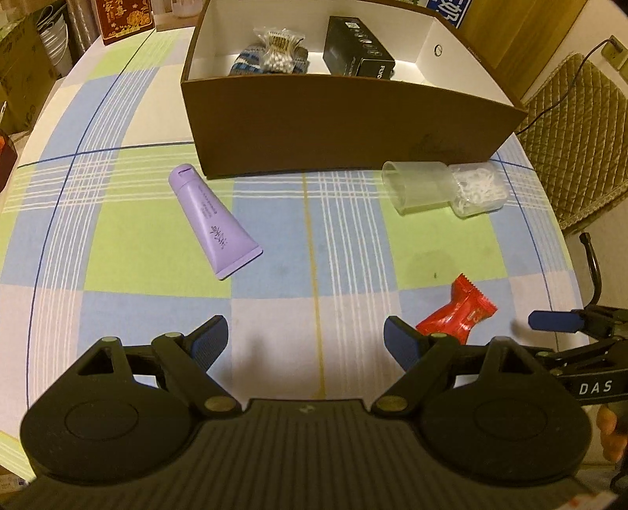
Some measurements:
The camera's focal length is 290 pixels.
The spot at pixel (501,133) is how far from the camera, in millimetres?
255
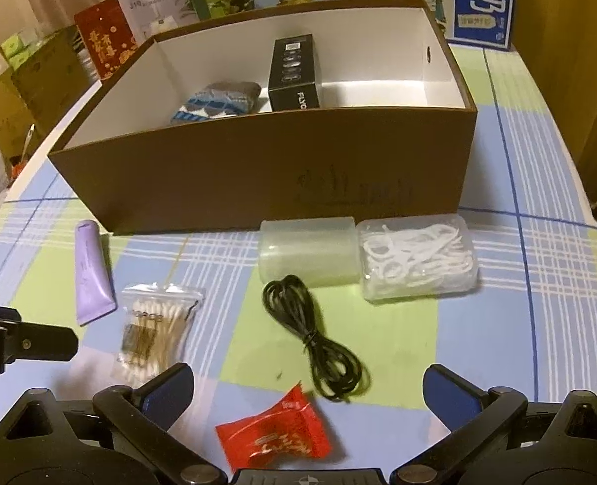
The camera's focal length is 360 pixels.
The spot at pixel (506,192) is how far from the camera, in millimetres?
301
